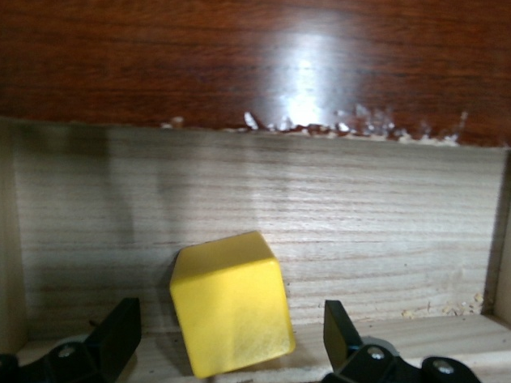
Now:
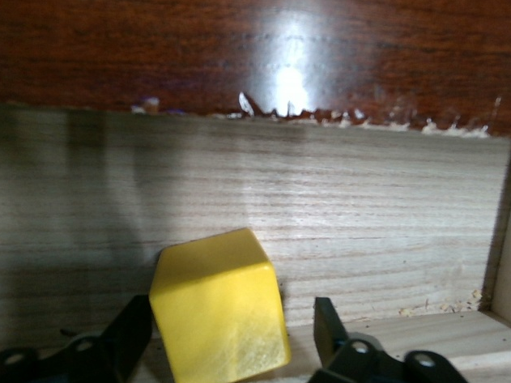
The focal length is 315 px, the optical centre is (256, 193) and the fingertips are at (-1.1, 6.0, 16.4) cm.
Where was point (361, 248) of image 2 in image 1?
[363, 252]
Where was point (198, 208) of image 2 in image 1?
[212, 212]
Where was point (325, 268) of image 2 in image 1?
[329, 269]
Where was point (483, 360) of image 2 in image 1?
[482, 359]
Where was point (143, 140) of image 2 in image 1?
[165, 152]
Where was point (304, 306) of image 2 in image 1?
[310, 305]
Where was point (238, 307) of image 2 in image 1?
[247, 298]
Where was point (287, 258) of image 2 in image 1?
[293, 260]
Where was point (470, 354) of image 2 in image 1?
[470, 352]
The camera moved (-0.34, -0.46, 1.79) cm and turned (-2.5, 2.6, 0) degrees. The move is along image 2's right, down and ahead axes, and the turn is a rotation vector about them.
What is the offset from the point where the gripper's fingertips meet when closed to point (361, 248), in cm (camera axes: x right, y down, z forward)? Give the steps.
Match in image 1: (363, 252)
Lens distortion: small
With the camera's turn undone = (363, 252) rotated by (2.5, -2.6, 0) degrees = (347, 237)
Disparity in x = 347 - 361 = -14 px
Pixels from centre = 347 - 256 = 91 px
Depth = (focal length × move right - pixels from centre × move ahead) / disparity = (315 × (-0.34) - 91 × 1.79) / (-14) = (-107.1 - 162.89) / (-14) = -269.99 / (-14) = 19.3 cm
Right of the camera = (x - centre x) × depth / focal length = (361 - 256) × 19.3 / 315 = 6.4 cm
Down from the camera = (y - centre y) × depth / focal length = (248 - 193) × 19.3 / 315 = 3.4 cm
Offset = (right, down, depth) - fingertips = (6.4, 3.4, 19.3) - (-1.1, 6.0, 16.4) = (7.5, -2.6, 2.9) cm
Would closing now pinch that exact spot? no
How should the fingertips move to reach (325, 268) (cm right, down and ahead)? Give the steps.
Match in image 1: (329, 269)
Lens distortion: small
With the camera's turn undone = (329, 269) rotated by (2.5, -2.6, 0) degrees = (313, 254)
Disparity in y = 254 - 268 = -14 px
Pixels from centre = 254 - 193 = 61 px
Depth = (focal length × move down - pixels from centre × move ahead) / disparity = (315 × (-0.46) - 61 × 1.79) / (-14) = (-144.9 - 109.19) / (-14) = -254.09 / (-14) = 18.1 cm
Right of the camera = (x - centre x) × depth / focal length = (325 - 256) × 18.1 / 315 = 4.0 cm
Down from the camera = (y - centre y) × depth / focal length = (268 - 193) × 18.1 / 315 = 4.3 cm
Offset = (right, down, depth) - fingertips = (4.0, 4.3, 18.1) - (-1.1, 6.0, 16.4) = (5.1, -1.7, 1.7) cm
Would closing now pinch that exact spot? no
